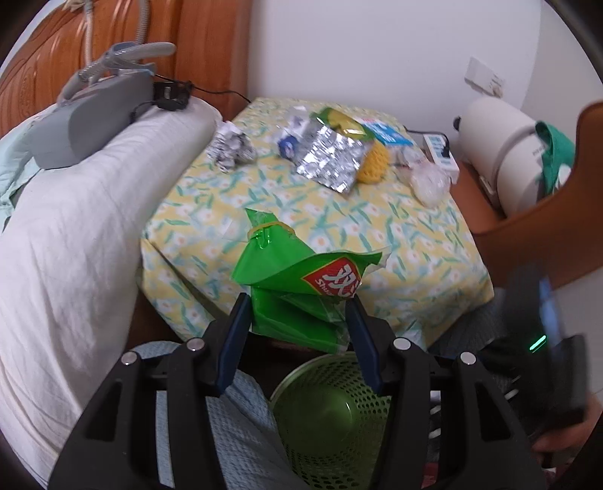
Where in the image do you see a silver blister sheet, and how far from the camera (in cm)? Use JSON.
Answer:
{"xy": [331, 158], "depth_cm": 26.0}

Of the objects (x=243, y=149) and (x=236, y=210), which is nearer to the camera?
(x=236, y=210)

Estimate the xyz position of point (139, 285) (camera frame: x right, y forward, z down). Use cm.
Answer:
(-17.4, 21.0, 4.4)

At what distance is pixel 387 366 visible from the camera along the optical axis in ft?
0.225

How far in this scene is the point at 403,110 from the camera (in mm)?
553

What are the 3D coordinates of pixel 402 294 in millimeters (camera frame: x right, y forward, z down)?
(113, 228, 52)

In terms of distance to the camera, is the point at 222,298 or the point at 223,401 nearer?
the point at 223,401

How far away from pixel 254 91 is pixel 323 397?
84.2 cm

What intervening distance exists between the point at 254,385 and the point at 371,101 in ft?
2.303

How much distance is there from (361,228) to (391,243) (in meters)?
0.035

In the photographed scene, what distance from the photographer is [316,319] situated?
0.117 meters

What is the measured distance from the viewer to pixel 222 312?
0.959ft

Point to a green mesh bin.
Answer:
(331, 407)

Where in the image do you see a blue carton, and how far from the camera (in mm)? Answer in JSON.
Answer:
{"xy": [388, 134], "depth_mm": 322}

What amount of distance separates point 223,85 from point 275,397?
0.591m

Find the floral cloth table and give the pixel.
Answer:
(377, 245)

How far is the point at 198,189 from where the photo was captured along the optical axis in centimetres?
24.7

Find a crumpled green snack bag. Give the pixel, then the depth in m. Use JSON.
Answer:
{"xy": [286, 264], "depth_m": 0.114}

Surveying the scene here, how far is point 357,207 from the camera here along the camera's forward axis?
0.252m

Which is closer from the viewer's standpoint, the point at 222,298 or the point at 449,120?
the point at 222,298

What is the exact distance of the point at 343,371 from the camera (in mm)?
411

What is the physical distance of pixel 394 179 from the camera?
307 mm
